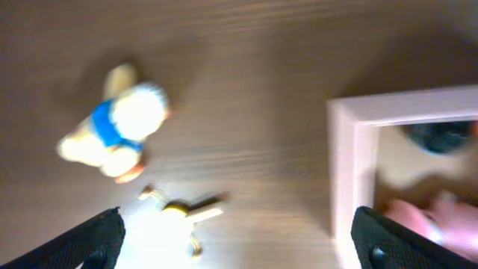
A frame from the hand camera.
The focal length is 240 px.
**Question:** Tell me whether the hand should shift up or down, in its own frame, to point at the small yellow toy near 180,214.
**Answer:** down

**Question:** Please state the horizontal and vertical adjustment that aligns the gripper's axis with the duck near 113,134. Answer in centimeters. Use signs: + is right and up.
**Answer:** (-12.5, -3.3)

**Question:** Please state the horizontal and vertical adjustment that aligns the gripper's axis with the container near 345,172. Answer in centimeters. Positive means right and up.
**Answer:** (12.3, -9.1)

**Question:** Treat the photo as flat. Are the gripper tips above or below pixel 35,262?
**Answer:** Above

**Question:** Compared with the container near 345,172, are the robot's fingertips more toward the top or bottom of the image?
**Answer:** Bottom

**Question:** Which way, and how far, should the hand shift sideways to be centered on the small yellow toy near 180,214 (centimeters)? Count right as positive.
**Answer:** -8.0

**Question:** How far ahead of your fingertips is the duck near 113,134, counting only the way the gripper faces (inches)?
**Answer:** 5.6

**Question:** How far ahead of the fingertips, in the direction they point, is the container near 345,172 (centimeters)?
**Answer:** 16.4

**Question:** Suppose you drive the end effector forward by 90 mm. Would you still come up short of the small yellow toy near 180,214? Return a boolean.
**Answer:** True

